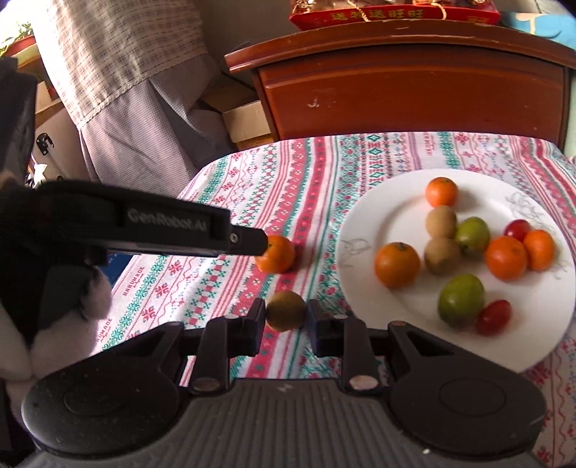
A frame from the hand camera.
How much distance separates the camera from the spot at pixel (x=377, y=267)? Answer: ~0.169 m
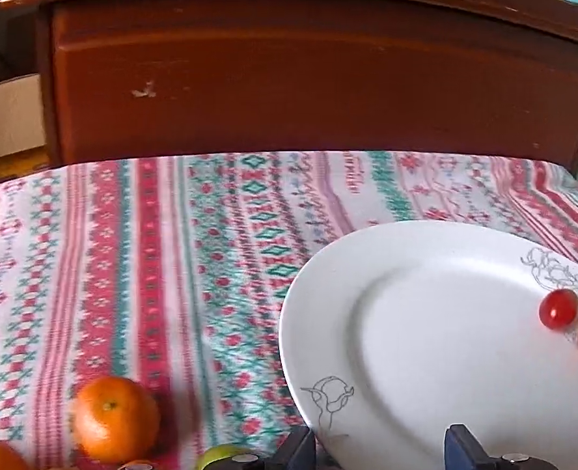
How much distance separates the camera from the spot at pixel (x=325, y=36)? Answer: ~0.304 m
